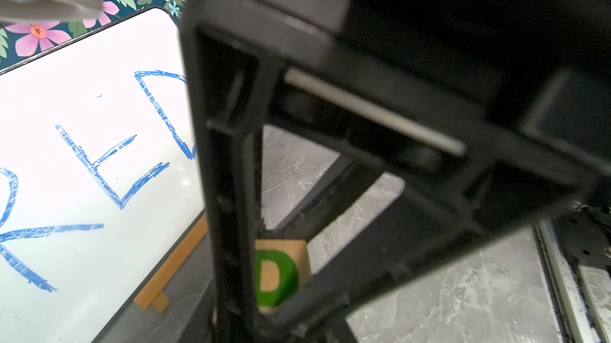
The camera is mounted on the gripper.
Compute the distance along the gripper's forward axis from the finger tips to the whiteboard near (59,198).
0.189 metres
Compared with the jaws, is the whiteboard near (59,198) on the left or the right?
Left
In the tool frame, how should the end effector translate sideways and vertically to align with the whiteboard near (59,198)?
0.259 metres left / 0.112 metres down
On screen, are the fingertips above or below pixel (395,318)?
Above
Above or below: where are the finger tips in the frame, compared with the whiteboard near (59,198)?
Below
